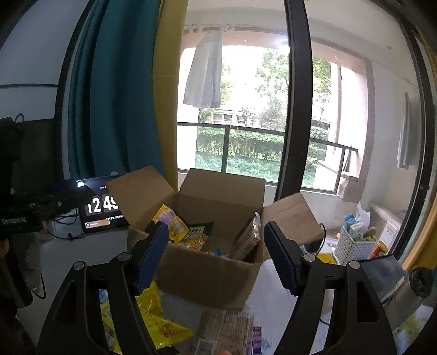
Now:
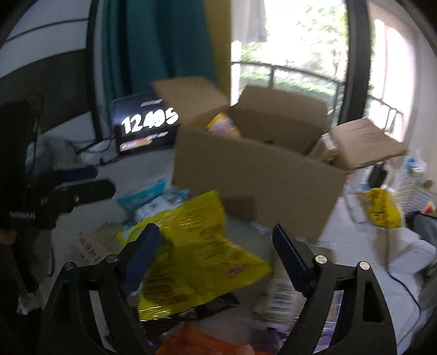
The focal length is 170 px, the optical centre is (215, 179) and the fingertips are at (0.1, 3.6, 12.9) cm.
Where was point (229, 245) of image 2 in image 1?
[162, 320]
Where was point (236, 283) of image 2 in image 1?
[170, 341]
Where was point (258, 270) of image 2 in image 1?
[183, 333]
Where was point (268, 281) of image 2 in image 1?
[195, 340]
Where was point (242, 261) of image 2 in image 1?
[171, 328]
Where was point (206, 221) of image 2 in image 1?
[147, 305]
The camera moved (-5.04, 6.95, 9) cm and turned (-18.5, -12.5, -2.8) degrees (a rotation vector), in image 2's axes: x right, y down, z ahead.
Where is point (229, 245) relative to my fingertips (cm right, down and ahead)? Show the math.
Same point in image 1: (162, 320)
Lens distortion: too large to triangulate
Depth by eye ≈ 13.8 cm
Right of the camera ≈ 1.2 cm
Down from the camera ≈ 5.7 cm
Offset = (right, down, depth) - fingertips = (1.2, 5.7, 13.8) - (0.1, 3.6, 12.9) = (1.1, 2.1, 0.9) cm
If I closed now, would that point be between the fingertips? no
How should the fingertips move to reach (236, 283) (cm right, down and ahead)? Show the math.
Same point in image 1: (170, 341)
Lens distortion: too large to triangulate
Depth by eye ≈ 12.9 cm
Right of the camera ≈ 1.8 cm
Down from the camera ≈ 9.2 cm
Offset = (right, down, depth) - fingertips = (1.8, 9.2, 12.9) - (0.1, 3.6, 12.9) = (1.7, 5.6, 0.0) cm
If I closed now, would that point be between the fingertips? no
